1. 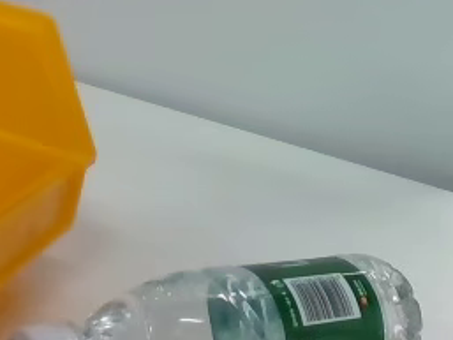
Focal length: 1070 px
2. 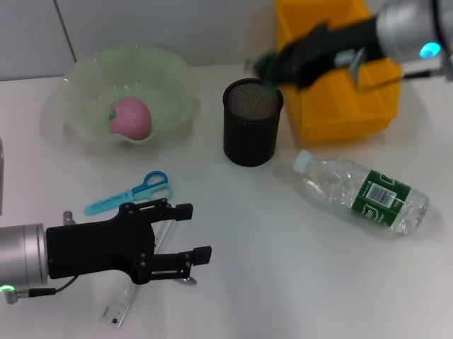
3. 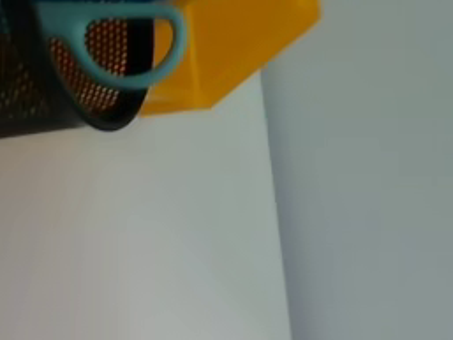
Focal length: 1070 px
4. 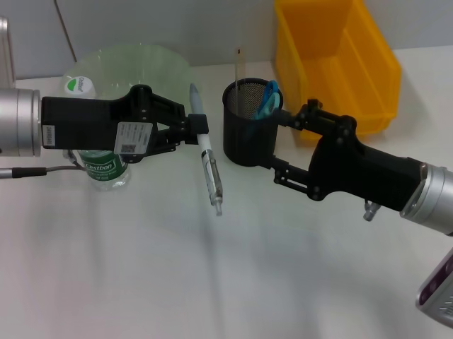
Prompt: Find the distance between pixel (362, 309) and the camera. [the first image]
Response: About 17.3 inches.

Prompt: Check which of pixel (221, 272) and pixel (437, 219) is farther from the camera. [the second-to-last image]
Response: Pixel (437, 219).

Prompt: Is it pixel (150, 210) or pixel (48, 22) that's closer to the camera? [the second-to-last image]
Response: Pixel (48, 22).

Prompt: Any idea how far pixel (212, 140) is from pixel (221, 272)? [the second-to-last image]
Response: About 3.3 inches.

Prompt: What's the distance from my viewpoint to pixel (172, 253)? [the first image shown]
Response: About 22.7 inches.

